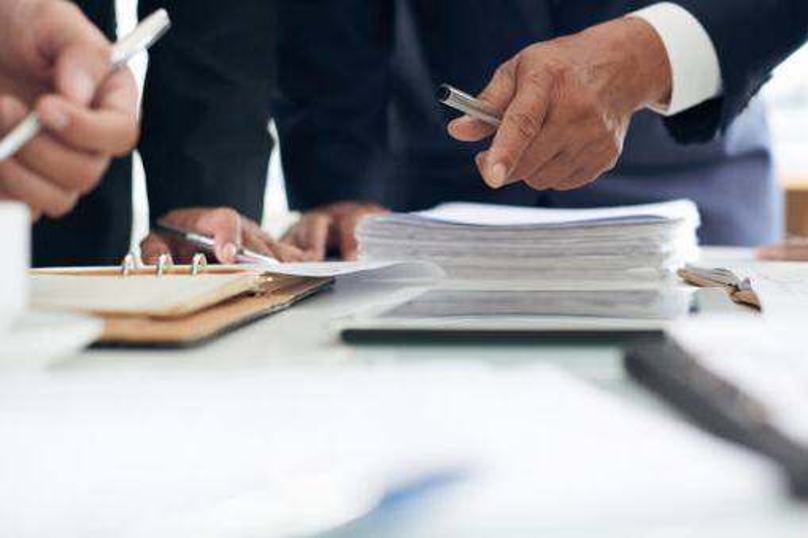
Prompt: What distance separates the surface at [354, 176] from the camera? In feet, please.
Response: 6.0

Prompt: Who's closer to the camera, the pen on table seen at [211, 243] or the notebook cover seen at [208, 316]?
Response: notebook cover

Prompt: Looking at this photo, what's the depth of the paper document on table seen at [537, 240]? In feet, please.
Response: 4.1

Prompt: Order the surface at [319, 288] and the surface at [411, 62] by distance to the camera: which is closest?
Response: surface at [319, 288]

